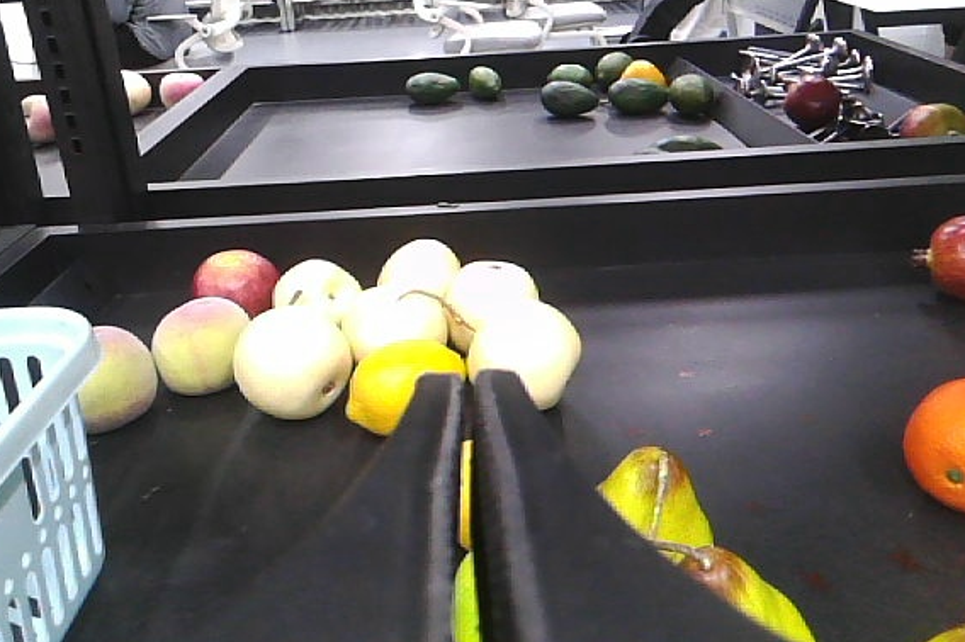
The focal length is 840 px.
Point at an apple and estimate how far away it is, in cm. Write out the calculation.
Position in the image: (196, 337)
Edge pixels: (184, 394), (208, 297)
Apparent size = √((208 − 184)² + (394 − 297)²) = 100 px
Actual size ≈ 7.8 cm
Distance from the camera = focal length × actual size / apparent size = 840 × 7.8 / 100 = 65.5 cm
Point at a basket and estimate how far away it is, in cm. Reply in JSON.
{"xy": [11, 518], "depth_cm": 38.4}
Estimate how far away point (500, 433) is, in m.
0.097
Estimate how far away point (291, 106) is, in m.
1.575
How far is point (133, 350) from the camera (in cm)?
63.4
